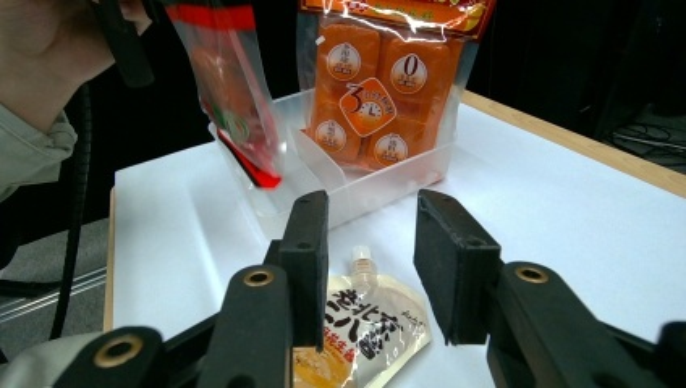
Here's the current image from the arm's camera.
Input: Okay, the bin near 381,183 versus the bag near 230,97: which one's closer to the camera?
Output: The bag
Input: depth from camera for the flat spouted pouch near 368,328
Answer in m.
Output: 0.241 m
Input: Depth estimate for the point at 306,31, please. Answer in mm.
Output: 367 mm
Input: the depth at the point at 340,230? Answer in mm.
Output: 348 mm
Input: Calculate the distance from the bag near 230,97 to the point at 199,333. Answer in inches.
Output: 5.6 in
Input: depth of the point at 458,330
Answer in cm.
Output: 7.9 cm
